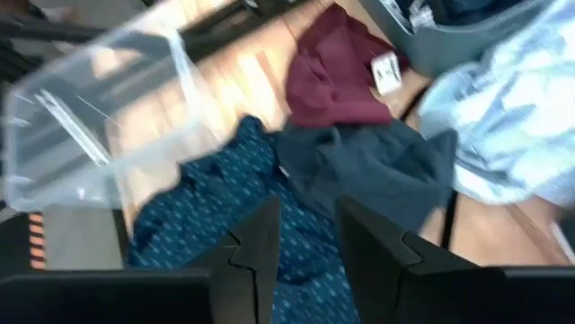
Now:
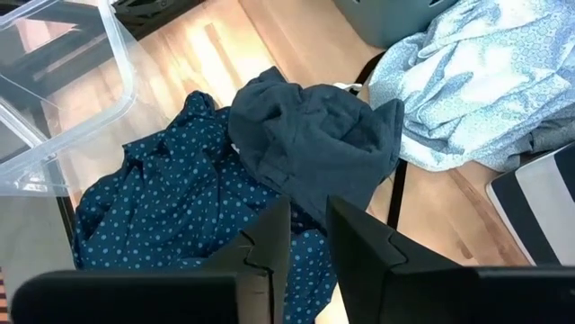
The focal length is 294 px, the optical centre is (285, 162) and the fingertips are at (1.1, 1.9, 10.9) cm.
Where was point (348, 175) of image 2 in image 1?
[399, 202]
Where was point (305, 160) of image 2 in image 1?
[355, 186]
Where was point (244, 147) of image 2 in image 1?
[294, 171]
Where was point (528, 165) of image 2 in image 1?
out of view
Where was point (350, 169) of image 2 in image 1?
[401, 196]
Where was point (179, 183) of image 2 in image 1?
[230, 203]
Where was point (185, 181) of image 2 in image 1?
[237, 201]
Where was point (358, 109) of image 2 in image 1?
[410, 138]
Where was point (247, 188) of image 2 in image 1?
[296, 212]
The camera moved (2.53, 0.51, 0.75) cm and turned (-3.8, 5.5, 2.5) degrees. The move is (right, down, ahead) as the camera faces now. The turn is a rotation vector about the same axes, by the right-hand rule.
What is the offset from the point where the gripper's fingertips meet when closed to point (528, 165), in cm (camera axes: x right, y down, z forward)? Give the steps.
Match in image 1: out of view, so can't triangulate
Depth ≈ 25.2 cm
Right of the camera ≈ 21.2 cm
Down from the camera ≈ 0.3 cm
From the fingertips = (right, down, depth) - fingertips = (21.2, 0.3, 25.2) - (1.1, 1.9, 10.9) = (20.1, -1.6, 14.3) cm
Between the fingers? no
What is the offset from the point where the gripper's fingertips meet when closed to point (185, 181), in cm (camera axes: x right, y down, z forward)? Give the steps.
Match in image 1: (237, 201)
Lens distortion: small
Without the rotation = (237, 201) rotated by (3.8, -5.5, -2.5) degrees = (209, 185)
Disparity in x = 209 - 185 = 24 px
Pixels from centre = 209 - 285 = -76 px
Depth = (focal length · move right - pixels from centre · move ahead) / disparity = (294 · 2.53 - (-76) · 0.75) / 24 = (743.82 - (-57)) / 24 = 800.82 / 24 = 33.4 cm
Right of the camera = (x - centre x) · depth / focal length = (185 - 285) · 33.4 / 294 = -11.4 cm
Down from the camera = (y - centre y) · depth / focal length = (181 - 162) · 33.4 / 294 = 2.2 cm
From the fingertips = (right, down, depth) - fingertips = (-11.4, 2.2, 33.4) - (1.1, 1.9, 10.9) = (-12.5, 0.3, 22.5) cm
Between the fingers? no
